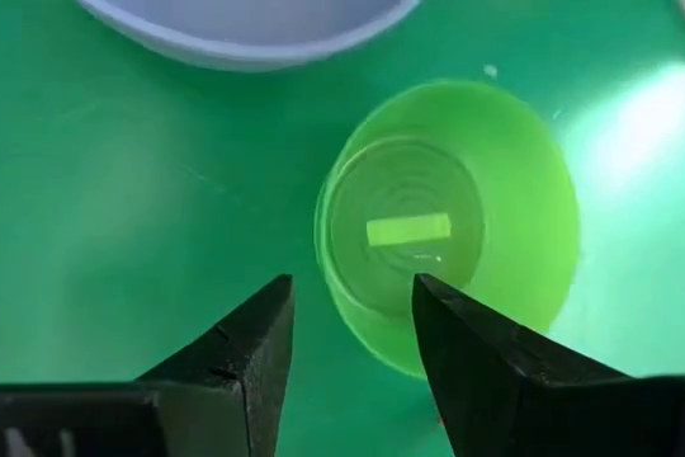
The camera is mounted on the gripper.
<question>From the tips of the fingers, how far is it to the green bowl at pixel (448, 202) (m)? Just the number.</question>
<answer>0.101</answer>
